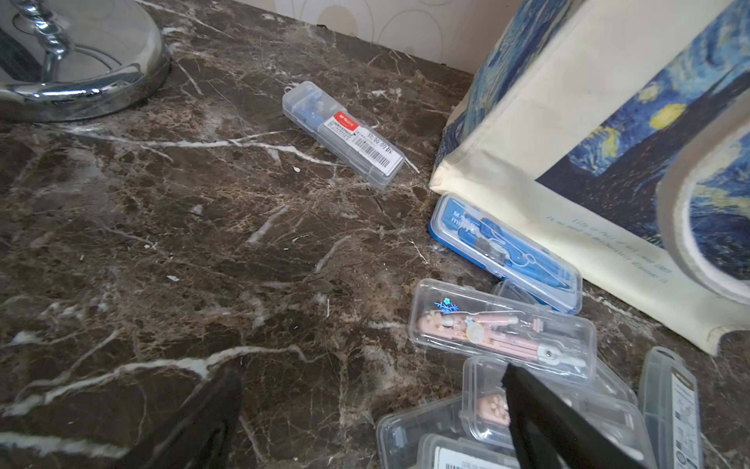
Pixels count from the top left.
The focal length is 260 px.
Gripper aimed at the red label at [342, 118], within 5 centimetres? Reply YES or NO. NO.
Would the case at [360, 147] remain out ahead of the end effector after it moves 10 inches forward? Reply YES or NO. NO.
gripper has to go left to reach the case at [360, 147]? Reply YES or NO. YES.
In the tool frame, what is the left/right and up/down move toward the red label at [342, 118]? 2.9 centimetres to the left, 6.7 centimetres up.
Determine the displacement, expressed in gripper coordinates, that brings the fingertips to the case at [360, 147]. 1.1 centimetres to the left, 4.5 centimetres up, 19.0 centimetres forward.
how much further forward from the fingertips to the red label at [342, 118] 21.2 centimetres.
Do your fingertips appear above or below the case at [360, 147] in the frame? Below.
